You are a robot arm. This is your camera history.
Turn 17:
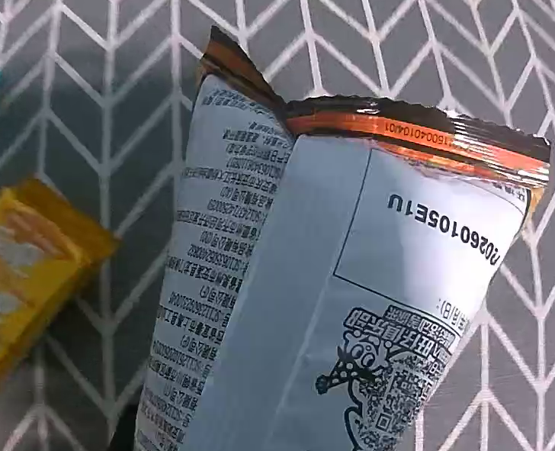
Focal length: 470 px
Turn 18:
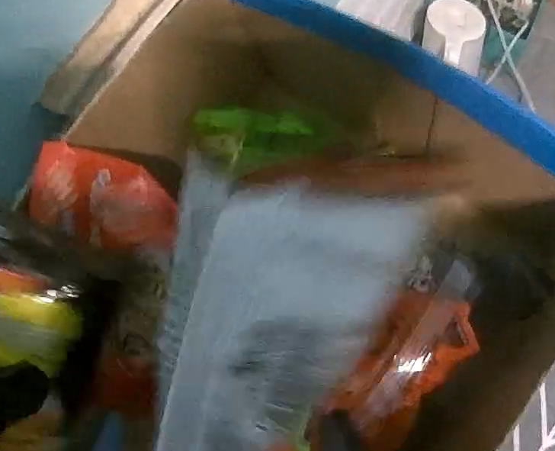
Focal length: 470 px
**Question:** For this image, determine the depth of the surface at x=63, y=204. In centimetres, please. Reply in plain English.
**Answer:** Maybe 21.0 cm.

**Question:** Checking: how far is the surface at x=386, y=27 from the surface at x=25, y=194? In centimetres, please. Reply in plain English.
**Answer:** The distance is about 86.4 cm.

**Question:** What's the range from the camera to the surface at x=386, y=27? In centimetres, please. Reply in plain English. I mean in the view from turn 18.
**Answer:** 89.1 cm.

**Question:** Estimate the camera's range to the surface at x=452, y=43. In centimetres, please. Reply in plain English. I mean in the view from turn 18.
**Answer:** About 80.9 cm.

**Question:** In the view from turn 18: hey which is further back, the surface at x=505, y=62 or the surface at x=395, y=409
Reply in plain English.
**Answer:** The surface at x=505, y=62 lies farther out.

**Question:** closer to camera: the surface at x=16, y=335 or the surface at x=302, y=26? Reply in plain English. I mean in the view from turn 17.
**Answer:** That would be the surface at x=16, y=335.

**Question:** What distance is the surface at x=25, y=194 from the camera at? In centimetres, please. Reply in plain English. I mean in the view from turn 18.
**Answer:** Looks like 20.4 cm.

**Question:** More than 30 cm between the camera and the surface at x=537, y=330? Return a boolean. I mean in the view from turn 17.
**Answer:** false

